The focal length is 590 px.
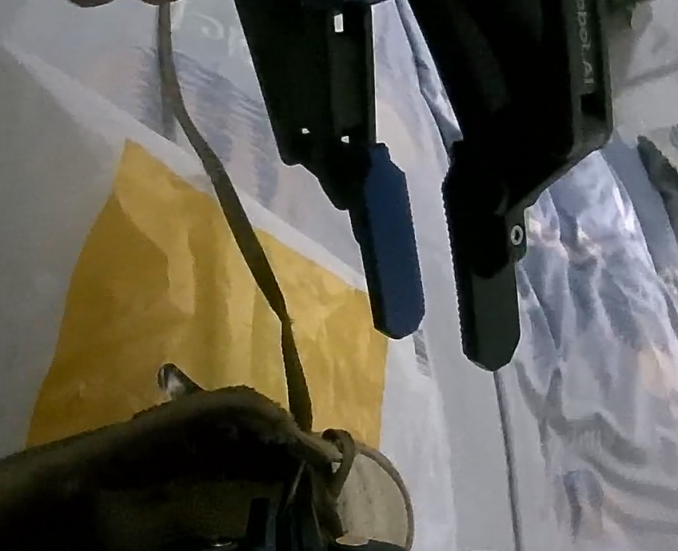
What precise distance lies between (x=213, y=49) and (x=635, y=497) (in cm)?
74.0

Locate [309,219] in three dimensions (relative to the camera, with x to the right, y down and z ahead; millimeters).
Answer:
(-18, -34, 363)

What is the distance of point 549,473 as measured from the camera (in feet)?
2.147

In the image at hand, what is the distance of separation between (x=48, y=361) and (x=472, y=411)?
0.401 meters

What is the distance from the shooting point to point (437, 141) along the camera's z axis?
0.688 m

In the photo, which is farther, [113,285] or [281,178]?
[281,178]

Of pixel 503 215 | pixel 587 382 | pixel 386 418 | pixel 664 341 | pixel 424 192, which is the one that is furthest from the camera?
pixel 664 341

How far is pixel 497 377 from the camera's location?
1.944ft

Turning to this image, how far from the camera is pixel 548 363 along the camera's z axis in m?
0.707

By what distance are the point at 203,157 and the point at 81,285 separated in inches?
3.42

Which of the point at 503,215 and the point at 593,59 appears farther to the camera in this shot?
the point at 503,215

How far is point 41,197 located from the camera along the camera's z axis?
0.188 metres

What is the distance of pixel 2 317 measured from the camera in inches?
6.49

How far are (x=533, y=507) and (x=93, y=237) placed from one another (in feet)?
1.770

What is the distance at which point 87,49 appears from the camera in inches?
9.68

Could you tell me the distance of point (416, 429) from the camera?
346mm

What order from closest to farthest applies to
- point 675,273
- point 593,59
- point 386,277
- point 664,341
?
point 593,59, point 386,277, point 664,341, point 675,273

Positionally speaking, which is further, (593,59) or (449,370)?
(449,370)

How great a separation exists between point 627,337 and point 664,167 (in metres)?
0.696

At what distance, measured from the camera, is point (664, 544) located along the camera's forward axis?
69.2 centimetres

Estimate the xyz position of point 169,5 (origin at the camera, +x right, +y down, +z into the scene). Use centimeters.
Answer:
(-9.2, -15.9, 31.1)

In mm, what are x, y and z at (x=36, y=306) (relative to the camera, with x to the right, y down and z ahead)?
(-97, 8, 176)

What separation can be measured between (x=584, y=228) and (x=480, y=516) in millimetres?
650
